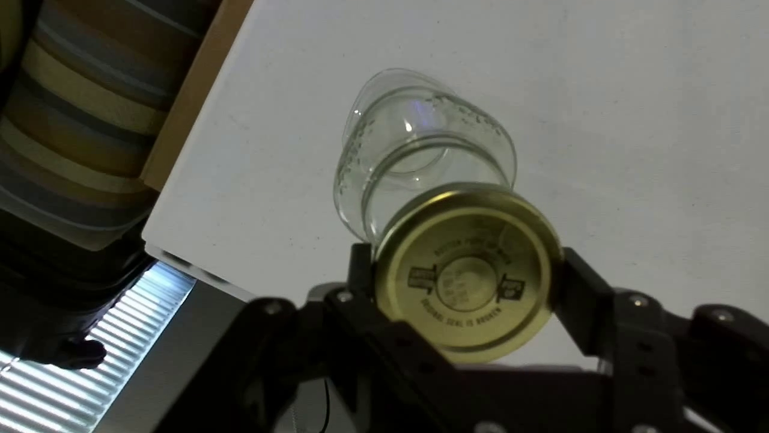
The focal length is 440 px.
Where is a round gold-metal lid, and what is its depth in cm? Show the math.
Location: (468, 251)
Edges: (396, 215), (545, 321)
Apparent size = sqrt((545 - 396)^2 + (321 - 215)^2) = 183 px
Real size: about 6.3 cm
Depth = focal length * real size / apparent size = 440 * 6.3 / 183 = 15.1 cm
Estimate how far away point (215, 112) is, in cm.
33.2
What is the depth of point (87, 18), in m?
0.336
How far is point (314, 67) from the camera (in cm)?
32.0
